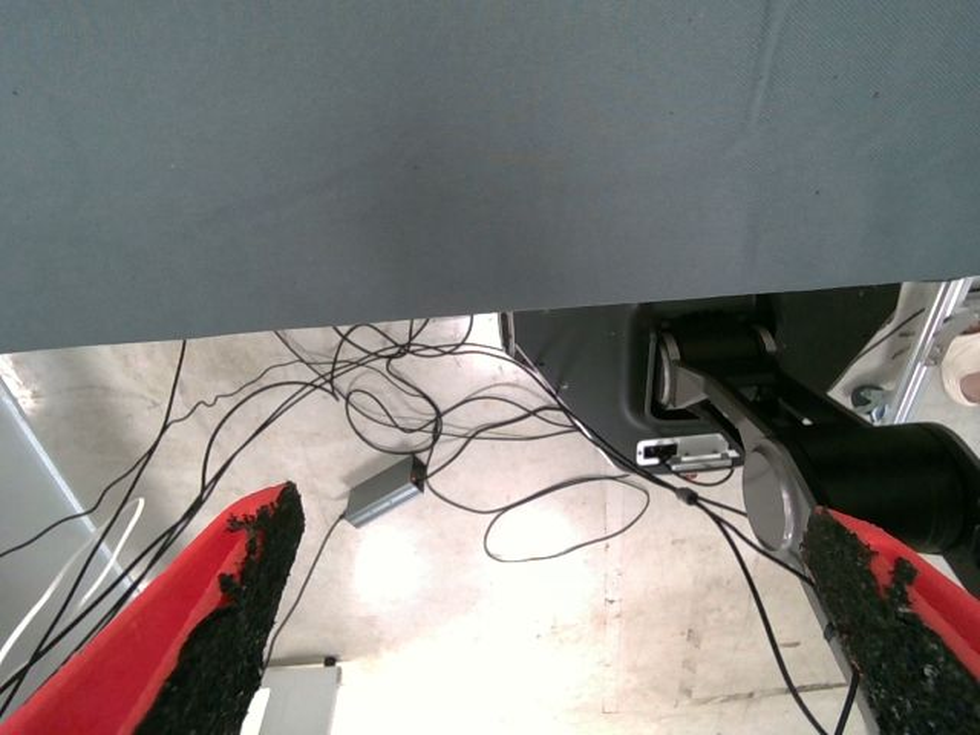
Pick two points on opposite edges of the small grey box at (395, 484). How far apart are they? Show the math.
True span ≈ 22.0 cm
Opposite edges: (344, 513), (425, 468)
Span in pixels = √((425 - 344)² + (513 - 468)²) = 93 px
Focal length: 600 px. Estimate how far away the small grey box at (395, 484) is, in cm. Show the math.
Distance = focal length × true span / span in pixels = 600 × 22.0 / 93 = 141.9 cm
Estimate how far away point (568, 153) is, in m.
0.223
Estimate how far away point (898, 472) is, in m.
0.520
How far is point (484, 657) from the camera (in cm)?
188.8
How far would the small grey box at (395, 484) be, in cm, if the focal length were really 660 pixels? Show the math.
Distance = focal length × true span / span in pixels = 660 × 22.0 / 93 = 156.1 cm
